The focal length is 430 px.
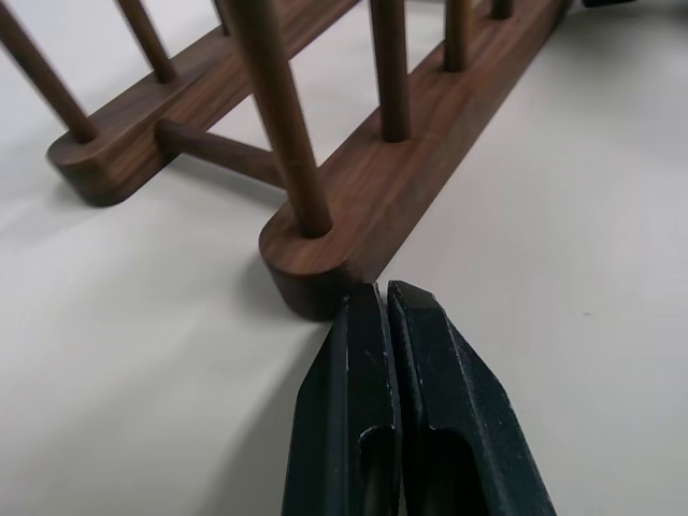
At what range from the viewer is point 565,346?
8.9 cm

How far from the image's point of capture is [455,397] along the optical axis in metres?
0.063

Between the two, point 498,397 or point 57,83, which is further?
point 57,83

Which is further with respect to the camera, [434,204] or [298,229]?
[434,204]

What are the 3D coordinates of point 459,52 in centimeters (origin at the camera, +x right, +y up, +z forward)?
(3.4, 6.1, 12.3)

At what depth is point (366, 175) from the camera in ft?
0.342

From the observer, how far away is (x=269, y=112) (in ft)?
0.228

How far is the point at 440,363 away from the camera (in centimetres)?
6.8

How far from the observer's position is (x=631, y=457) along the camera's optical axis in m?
0.074

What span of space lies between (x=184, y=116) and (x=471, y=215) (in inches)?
4.24

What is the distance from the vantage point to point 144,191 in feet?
0.484

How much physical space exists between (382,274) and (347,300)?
2.1 cm

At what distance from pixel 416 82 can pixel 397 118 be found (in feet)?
0.095

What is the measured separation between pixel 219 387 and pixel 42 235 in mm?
94

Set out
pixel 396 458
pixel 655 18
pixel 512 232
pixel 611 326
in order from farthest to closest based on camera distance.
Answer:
1. pixel 655 18
2. pixel 512 232
3. pixel 611 326
4. pixel 396 458

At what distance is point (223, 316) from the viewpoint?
0.355ft

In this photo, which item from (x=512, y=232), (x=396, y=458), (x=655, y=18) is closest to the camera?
(x=396, y=458)

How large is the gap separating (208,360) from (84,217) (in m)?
0.081

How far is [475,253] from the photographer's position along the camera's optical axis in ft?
0.356

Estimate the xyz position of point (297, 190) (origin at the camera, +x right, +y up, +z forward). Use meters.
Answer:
(-0.009, 0.014, 0.085)

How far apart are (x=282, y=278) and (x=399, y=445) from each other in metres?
0.045

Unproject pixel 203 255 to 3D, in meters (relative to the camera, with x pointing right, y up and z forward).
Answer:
(-0.041, 0.001, 0.123)

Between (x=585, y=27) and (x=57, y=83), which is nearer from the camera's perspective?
(x=57, y=83)
